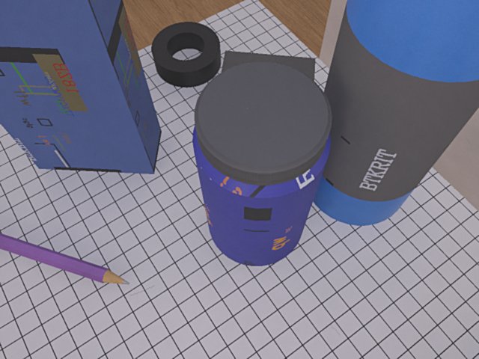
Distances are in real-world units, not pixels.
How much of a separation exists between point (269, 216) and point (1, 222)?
208 millimetres

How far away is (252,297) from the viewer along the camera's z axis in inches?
10.86

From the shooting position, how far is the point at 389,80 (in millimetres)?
176

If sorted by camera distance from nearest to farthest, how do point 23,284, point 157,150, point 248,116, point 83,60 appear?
point 248,116, point 83,60, point 23,284, point 157,150

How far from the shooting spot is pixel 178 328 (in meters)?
0.267

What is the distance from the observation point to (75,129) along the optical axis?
272 mm

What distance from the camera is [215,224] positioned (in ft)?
0.807

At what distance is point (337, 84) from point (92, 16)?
0.119 meters

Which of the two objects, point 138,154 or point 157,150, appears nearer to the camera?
point 138,154

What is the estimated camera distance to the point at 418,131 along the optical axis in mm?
196

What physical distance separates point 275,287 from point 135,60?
16.9 centimetres

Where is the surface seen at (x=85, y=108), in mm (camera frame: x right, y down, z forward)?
(-91, -42, 251)

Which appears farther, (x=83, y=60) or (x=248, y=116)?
(x=83, y=60)

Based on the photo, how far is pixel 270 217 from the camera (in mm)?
208

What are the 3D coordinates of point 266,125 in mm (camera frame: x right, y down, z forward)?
(11, -23, 182)

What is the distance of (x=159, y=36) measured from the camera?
36.2 cm

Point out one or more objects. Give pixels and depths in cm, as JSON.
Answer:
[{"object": "jar", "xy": [260, 158], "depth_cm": 17.4}]

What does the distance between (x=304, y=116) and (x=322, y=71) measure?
0.199 metres
